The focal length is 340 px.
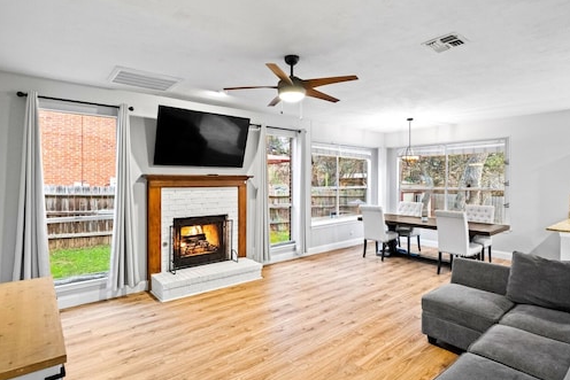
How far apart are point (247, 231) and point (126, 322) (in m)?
2.36

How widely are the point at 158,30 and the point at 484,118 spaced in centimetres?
586

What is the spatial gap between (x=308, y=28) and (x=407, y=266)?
431cm

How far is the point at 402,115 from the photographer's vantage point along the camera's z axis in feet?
18.7

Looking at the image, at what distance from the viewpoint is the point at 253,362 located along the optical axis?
2.71 metres

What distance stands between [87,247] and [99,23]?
9.26ft

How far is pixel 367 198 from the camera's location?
25.9 ft

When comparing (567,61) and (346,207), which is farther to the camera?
(346,207)

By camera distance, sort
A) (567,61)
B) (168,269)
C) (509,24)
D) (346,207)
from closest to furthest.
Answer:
(509,24) → (567,61) → (168,269) → (346,207)

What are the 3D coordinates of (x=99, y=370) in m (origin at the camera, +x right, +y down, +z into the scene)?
(-1.44, 1.40, 2.61)

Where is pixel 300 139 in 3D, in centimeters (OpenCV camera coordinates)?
(28, -93, 618)

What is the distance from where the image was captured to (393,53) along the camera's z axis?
117 inches

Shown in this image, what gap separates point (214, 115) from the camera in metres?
4.67

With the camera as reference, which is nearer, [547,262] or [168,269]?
[547,262]

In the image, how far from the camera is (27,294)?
224cm

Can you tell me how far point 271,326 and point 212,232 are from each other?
208 cm

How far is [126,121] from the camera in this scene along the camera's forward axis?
411 centimetres

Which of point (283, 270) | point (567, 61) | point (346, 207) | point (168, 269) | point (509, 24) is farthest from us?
point (346, 207)

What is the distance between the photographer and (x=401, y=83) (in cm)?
386

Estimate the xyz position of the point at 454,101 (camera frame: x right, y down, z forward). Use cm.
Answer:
(239, -125, 474)

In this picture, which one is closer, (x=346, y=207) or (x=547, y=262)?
(x=547, y=262)

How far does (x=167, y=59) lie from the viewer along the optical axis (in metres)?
3.10

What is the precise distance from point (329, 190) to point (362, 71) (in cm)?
378
